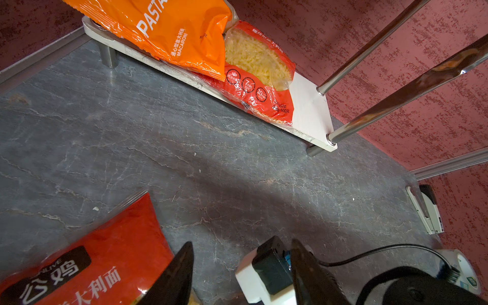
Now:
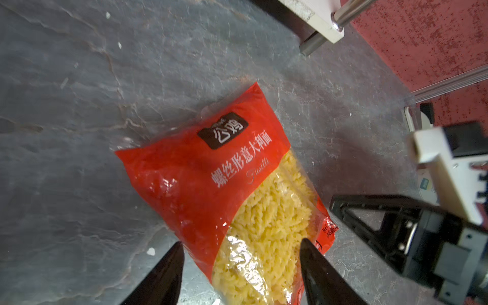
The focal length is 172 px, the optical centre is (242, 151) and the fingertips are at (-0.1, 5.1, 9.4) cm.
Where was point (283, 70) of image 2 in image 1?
[295, 170]
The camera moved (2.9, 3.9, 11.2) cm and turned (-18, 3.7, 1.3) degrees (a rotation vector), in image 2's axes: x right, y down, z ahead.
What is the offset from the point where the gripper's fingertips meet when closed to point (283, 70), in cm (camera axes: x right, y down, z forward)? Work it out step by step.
In image 1: (295, 170)
Lens distortion: small, but non-square pixels can throw off triangulation
Depth by eye ≈ 28.6 cm
Right of the camera ≈ 6.9 cm
Down from the camera ≈ -12.6 cm
From the fingertips = (right, down, depth) - fingertips = (6.9, -12.6, 28.6) - (-0.1, 5.1, 9.4) = (7.0, -17.7, 19.2) cm
Would the fingertips close on that exact spot? no
